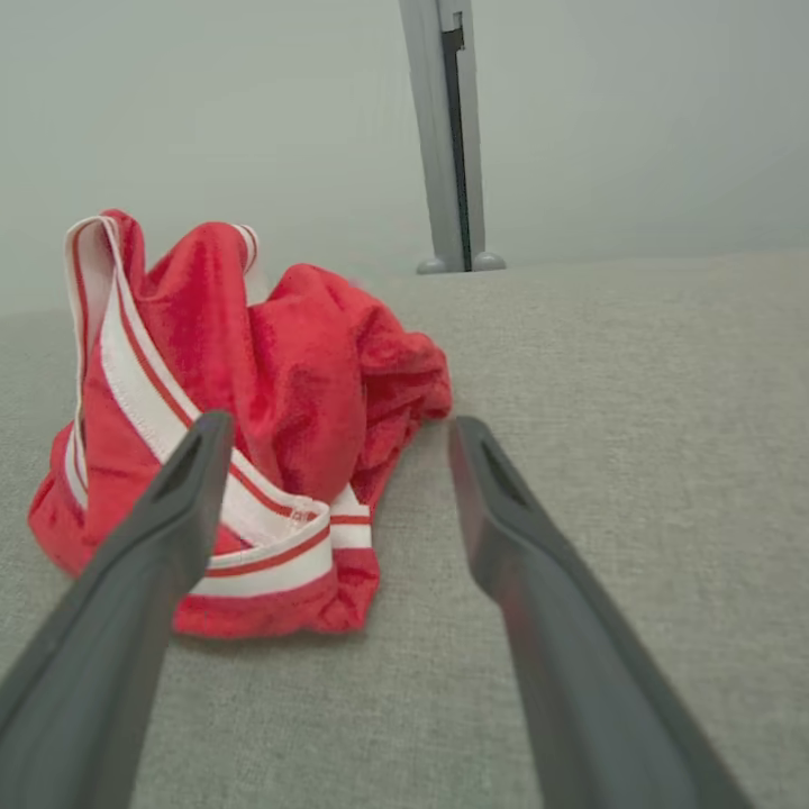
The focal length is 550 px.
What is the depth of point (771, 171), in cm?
54.5
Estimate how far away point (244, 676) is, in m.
0.192
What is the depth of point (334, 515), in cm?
20.6
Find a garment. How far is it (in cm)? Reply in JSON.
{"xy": [306, 361], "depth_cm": 18.9}
